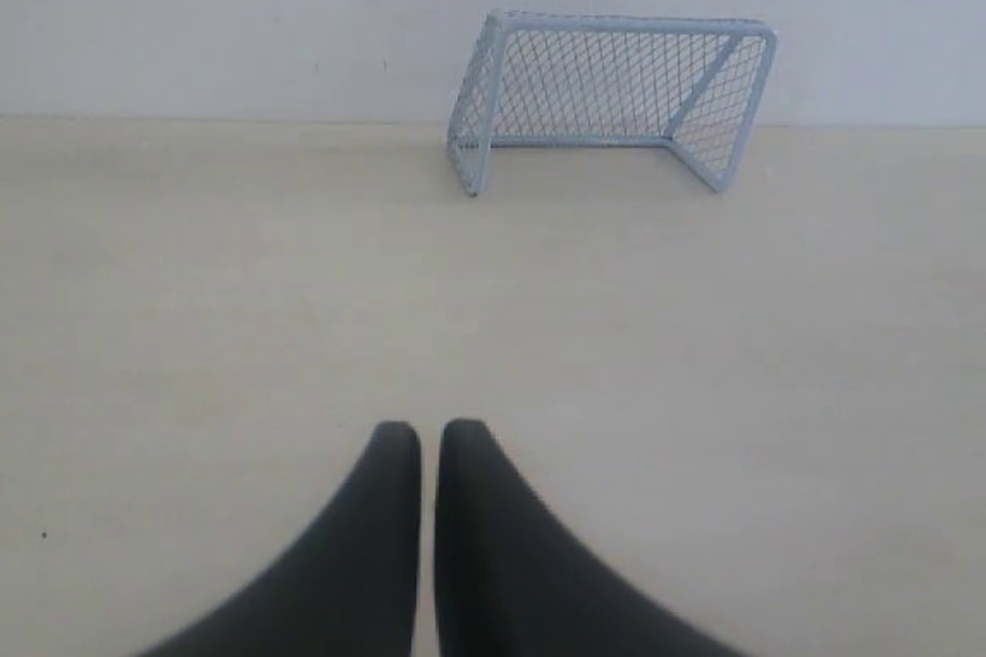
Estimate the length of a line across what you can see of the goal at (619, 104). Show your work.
True span ≈ 21.8 cm
Opposite edges: (453, 104), (757, 104)
Span in pixels = 757 - 453 = 304 px
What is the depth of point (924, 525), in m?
0.369
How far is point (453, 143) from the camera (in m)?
0.649
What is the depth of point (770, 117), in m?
0.752
